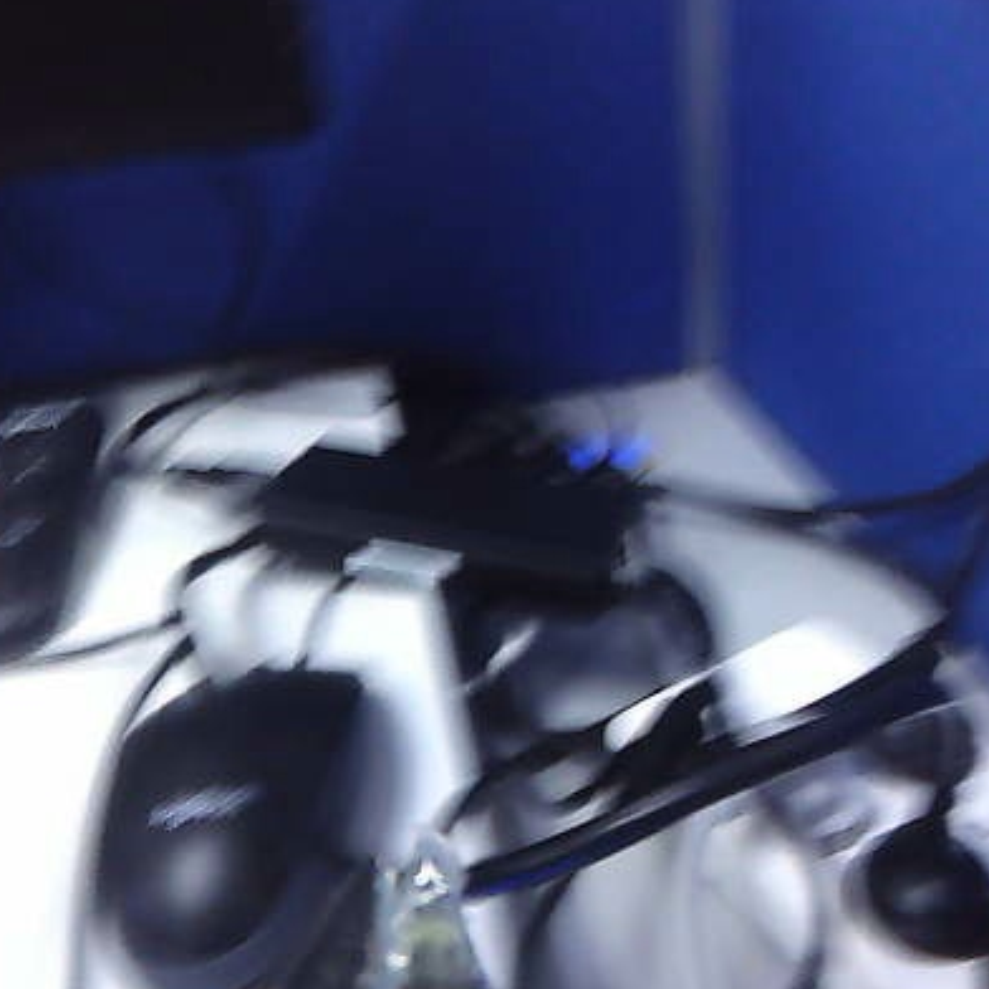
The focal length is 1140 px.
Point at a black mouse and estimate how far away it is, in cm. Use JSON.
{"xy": [223, 856], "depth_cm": 25.2}
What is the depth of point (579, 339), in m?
0.683
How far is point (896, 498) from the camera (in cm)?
46.6
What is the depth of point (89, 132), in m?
0.445
